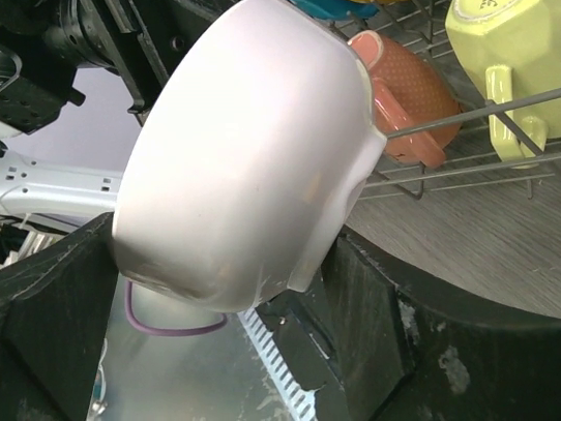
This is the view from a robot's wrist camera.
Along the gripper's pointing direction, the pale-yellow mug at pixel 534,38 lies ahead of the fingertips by 14.3 centimeters.
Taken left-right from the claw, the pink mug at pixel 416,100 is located 14.8 centimeters right.
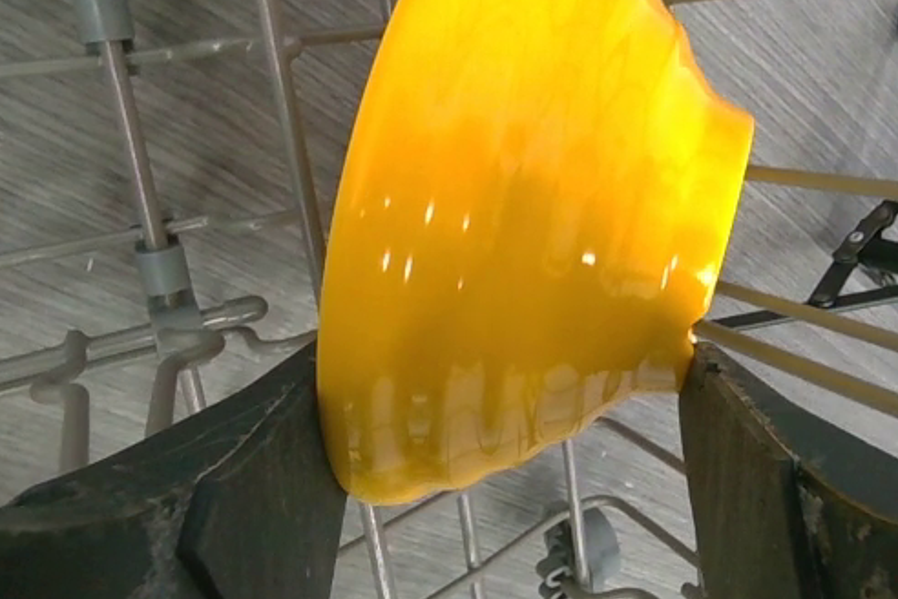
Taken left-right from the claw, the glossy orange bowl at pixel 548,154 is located 0.5 centimeters right.
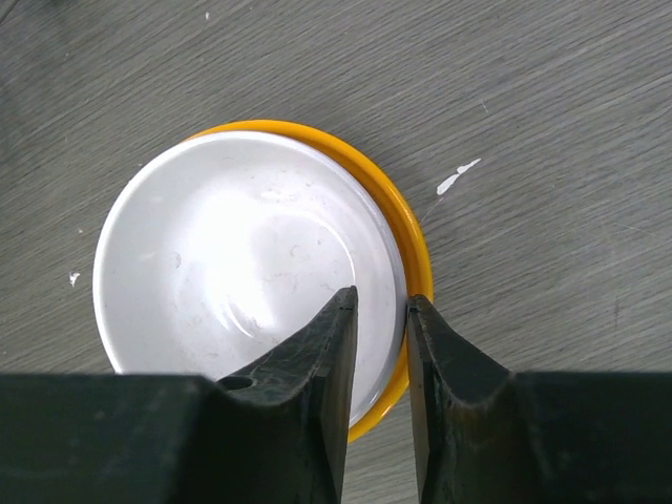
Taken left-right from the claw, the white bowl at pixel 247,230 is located 5.3 centimeters left.
